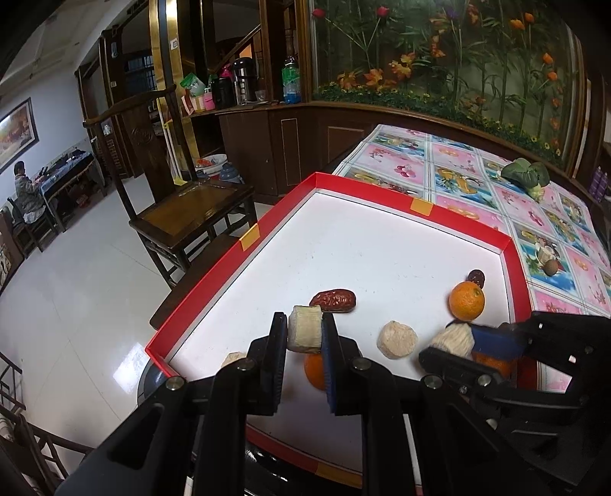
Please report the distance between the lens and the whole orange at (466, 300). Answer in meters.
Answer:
about 0.145 m
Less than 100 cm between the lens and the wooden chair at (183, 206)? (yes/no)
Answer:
yes
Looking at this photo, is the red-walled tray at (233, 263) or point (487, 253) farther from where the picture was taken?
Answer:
point (487, 253)
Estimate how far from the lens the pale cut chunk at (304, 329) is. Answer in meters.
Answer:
about 0.111 m
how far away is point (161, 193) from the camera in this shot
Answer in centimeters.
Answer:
about 88.8 cm
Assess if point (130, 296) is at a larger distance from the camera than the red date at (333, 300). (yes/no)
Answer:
yes
